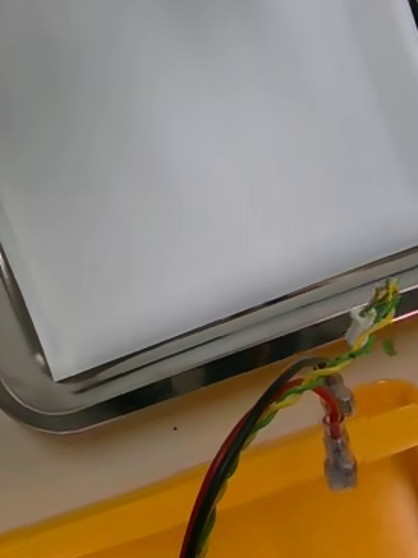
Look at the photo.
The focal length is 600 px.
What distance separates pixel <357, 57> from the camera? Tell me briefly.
Along the camera's viewing axis, pixel <357, 57> is 27.3 centimeters out.

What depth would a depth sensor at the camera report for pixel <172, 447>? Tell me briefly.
Looking through the camera, pixel <172, 447> is about 29.7 centimeters away.

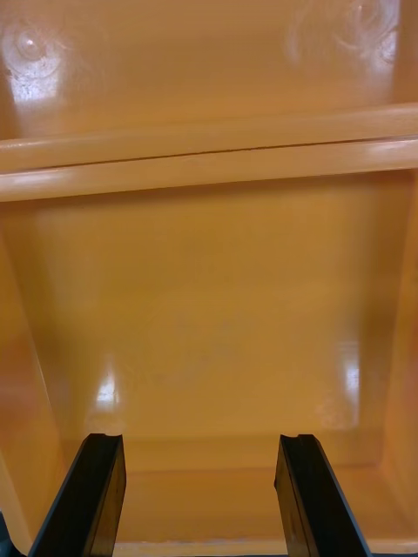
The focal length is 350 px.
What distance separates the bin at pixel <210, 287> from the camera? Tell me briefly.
Along the camera's viewing axis, the bin at pixel <210, 287> is 26.7 centimeters out.

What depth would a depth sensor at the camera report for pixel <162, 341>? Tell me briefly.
Looking through the camera, pixel <162, 341> is about 28.3 centimeters away.

